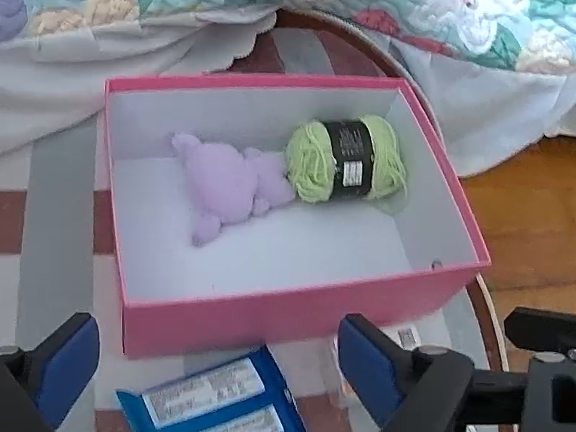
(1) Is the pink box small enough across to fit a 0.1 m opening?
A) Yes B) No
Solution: B)
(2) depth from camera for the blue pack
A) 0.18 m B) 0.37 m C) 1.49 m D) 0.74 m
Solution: B)
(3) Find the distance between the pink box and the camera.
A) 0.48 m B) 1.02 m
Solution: A)
